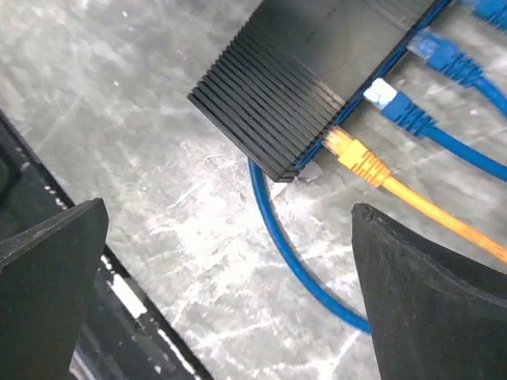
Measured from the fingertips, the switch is 4.1 inches away.
